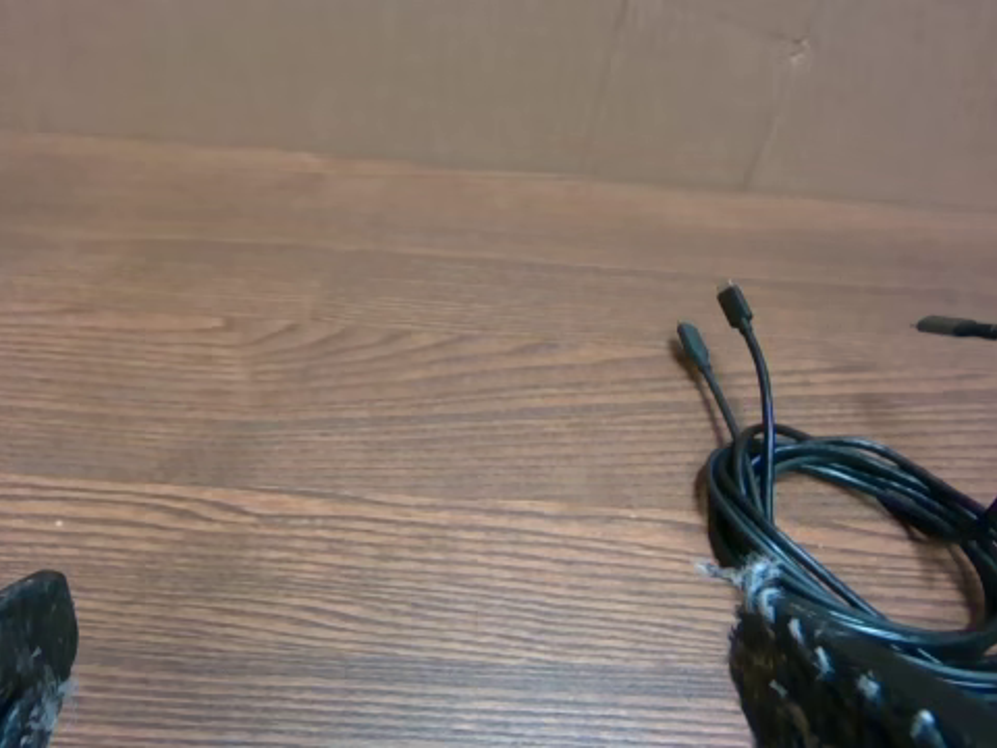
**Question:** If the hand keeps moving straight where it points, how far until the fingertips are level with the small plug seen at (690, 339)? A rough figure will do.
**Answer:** approx. 27 centimetres

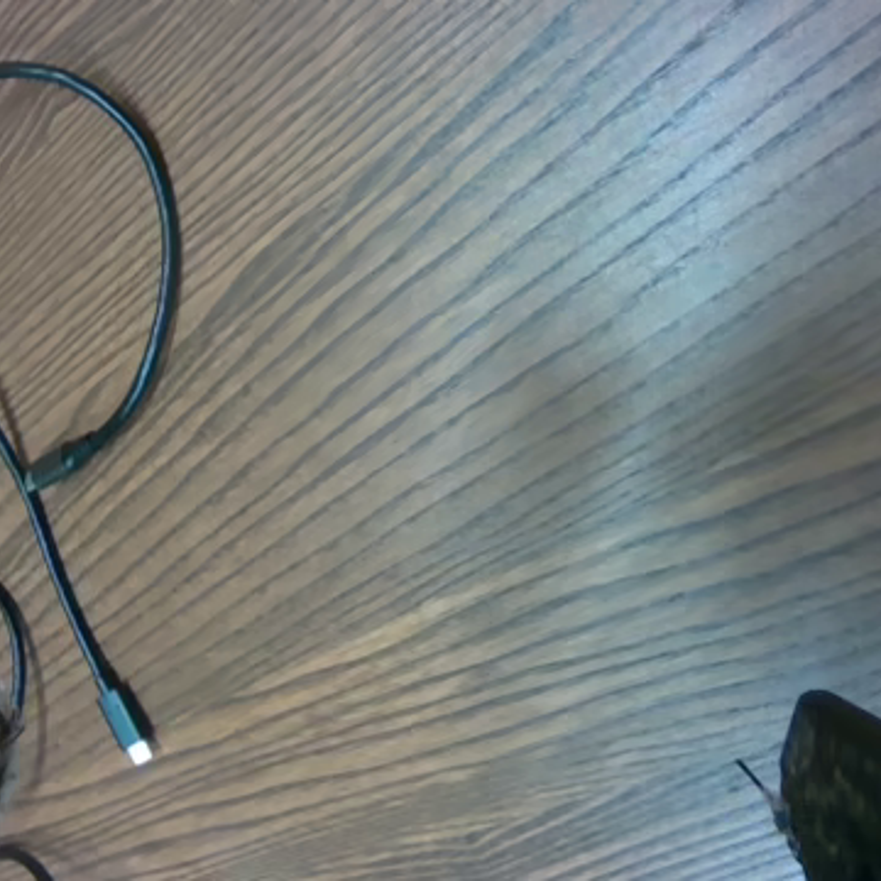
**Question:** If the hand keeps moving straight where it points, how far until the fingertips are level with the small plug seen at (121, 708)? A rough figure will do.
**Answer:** approx. 16 centimetres

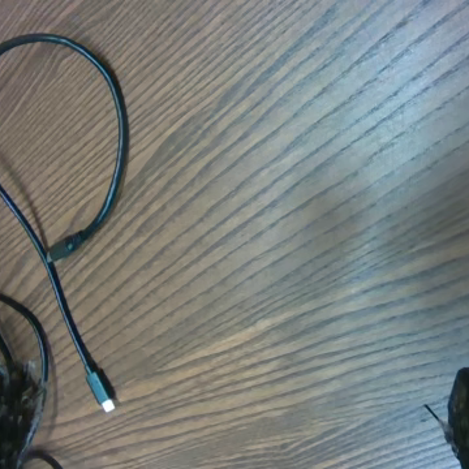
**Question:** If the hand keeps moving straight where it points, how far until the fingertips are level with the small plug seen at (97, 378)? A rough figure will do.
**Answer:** approx. 16 centimetres

